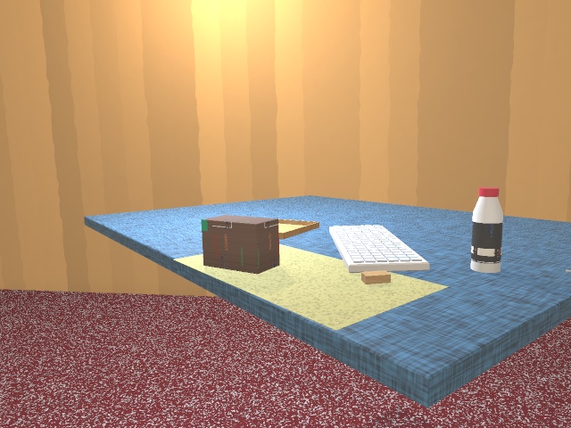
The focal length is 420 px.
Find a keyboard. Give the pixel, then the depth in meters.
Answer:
[375, 250], 0.751 meters

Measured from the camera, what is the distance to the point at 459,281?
0.609 m

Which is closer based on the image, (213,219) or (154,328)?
(213,219)

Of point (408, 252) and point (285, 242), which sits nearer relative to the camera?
point (408, 252)

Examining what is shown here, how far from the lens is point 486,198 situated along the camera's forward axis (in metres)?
0.641

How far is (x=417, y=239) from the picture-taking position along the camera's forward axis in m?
0.914

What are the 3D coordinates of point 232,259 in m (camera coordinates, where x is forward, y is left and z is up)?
(0.706, 0.087, -0.074)

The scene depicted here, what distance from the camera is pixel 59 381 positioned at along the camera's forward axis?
2150 mm

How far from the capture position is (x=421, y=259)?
676 mm

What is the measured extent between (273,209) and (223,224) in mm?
789

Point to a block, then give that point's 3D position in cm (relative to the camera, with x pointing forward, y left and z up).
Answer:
(376, 277), at (60.9, -13.1, -9.3)

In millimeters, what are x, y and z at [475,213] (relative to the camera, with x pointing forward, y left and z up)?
(650, -299, 1)

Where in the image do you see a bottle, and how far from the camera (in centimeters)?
[487, 232], 63.8 centimeters

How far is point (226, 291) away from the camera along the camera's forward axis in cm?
64.4

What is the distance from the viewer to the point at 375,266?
0.667 metres

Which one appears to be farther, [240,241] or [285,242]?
[285,242]

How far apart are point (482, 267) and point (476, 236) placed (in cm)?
4.8

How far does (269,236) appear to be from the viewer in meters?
0.701

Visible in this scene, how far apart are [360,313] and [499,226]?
294 millimetres

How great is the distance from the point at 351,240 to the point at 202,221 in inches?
11.68

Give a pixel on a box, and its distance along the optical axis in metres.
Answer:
(241, 242), 0.690 metres
